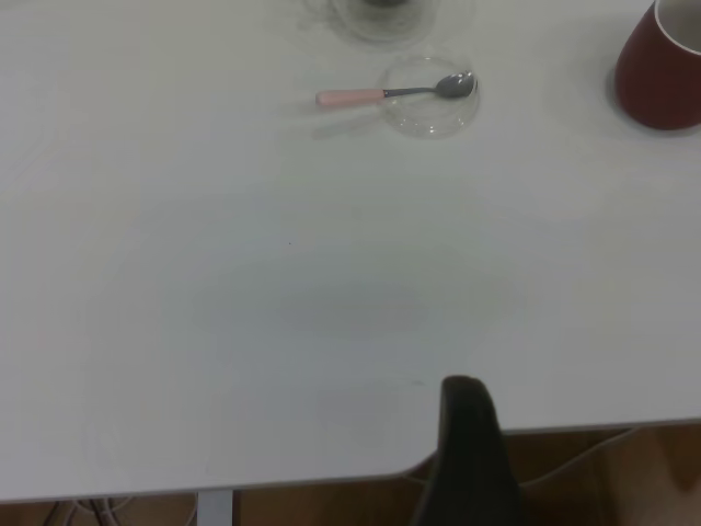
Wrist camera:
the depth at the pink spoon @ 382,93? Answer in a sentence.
That's 569 mm.
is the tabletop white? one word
Yes
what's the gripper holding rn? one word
Nothing
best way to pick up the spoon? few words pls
Grasp it by the pink handle
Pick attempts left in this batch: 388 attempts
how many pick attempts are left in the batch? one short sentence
There are 388 attempts left.
